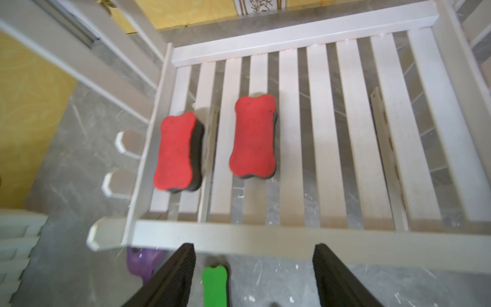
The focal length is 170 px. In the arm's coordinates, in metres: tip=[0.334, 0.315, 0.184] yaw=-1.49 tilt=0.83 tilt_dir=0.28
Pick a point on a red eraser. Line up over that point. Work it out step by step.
Red eraser: pixel (251, 161)
Spot straight below the gripper: (262, 244)
Error right in the image ≈ -0.006 m
Error up in the image ≈ 0.059 m
Image right, in the arm's axes = (cos(yaw), sin(yaw)) = (cos(-1.49), sin(-1.49)) = (0.081, -0.997)
Image up, in the arm's axes = (-sin(yaw), cos(yaw)) = (0.997, 0.081)
Move = error right × image right + error up × image up = -0.006 × (0.081, -0.997) + 0.059 × (0.997, 0.081) = (0.058, 0.011) m
Goal = tip + move = (0.334, 0.315) + (0.058, 0.011) = (0.392, 0.326) m
Distance to move = √(0.058² + 0.011²) = 0.059 m
Lined up before the move (within 0.02 m)? 0.059 ≥ 0.02, so no
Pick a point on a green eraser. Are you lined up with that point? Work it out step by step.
Green eraser: pixel (213, 276)
Spot straight below the gripper: (262, 244)
Error right in the image ≈ -0.090 m
Error up in the image ≈ -0.054 m
Image right, in the arm's axes = (cos(yaw), sin(yaw)) = (cos(-1.49), sin(-1.49)) = (0.081, -0.997)
Image up, in the arm's axes = (-sin(yaw), cos(yaw)) = (0.997, 0.081)
Move = error right × image right + error up × image up = -0.090 × (0.081, -0.997) + (-0.054) × (0.997, 0.081) = (-0.061, 0.085) m
Goal = tip + move = (0.334, 0.315) + (-0.061, 0.085) = (0.273, 0.400) m
Distance to move = √((-0.061)² + 0.085²) = 0.105 m
Lined up (within 0.02 m)? 0.105 ≥ 0.02, so no
